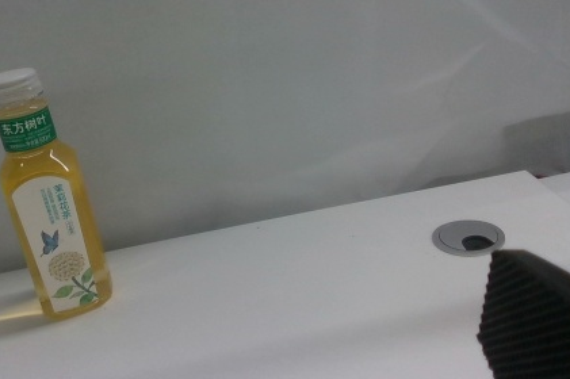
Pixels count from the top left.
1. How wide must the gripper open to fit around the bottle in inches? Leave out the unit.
2.4
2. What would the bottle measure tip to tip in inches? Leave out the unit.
8.4
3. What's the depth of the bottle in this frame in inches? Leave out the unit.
19.0
